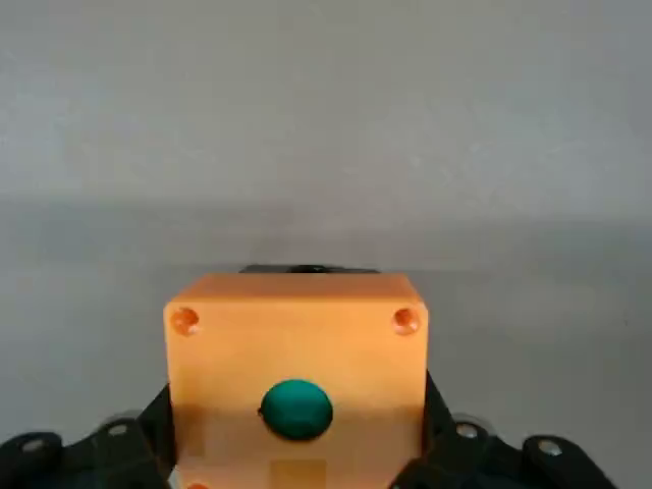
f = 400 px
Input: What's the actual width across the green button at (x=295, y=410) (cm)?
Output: 2.2cm
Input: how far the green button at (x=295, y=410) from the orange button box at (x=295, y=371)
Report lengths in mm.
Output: 13mm
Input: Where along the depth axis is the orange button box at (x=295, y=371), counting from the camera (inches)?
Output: 4.6in
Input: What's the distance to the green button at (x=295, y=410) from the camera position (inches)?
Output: 4.7in
